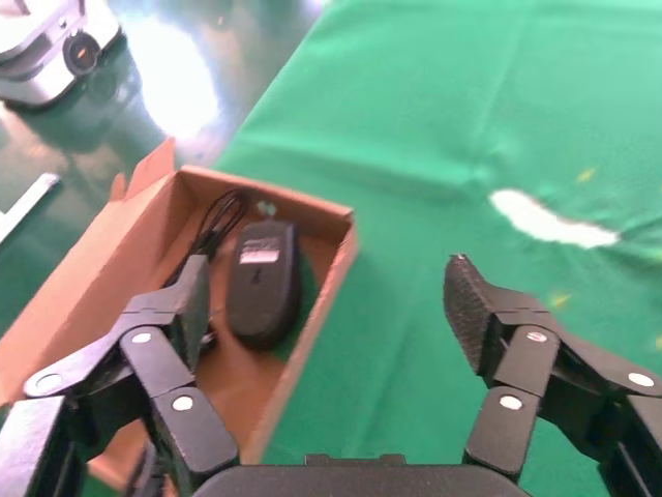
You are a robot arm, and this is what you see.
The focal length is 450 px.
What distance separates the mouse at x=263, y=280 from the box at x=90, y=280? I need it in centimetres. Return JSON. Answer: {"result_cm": 15.2}
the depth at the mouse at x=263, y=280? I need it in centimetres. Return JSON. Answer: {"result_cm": 33.7}
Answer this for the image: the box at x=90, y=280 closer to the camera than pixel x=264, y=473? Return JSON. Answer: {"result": false}
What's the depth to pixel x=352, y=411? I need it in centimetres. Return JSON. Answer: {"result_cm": 32.7}
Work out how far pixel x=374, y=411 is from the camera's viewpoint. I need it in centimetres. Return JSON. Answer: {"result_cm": 32.5}
